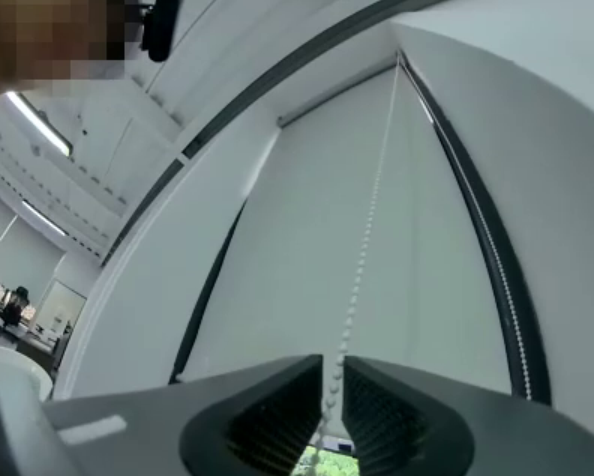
Query: Estimate the extra distance from the camera to the spot at (170, 177) compared with the spot at (228, 116).
Result: 0.61m
Query: distance from camera to the spot at (245, 153)?
Result: 1.01m
Query: distance from camera to the spot at (165, 98)?
Result: 1.64m
Query: I need to know: is the spot at (329, 101) over 0.6m from the camera? True or false?
Result: True
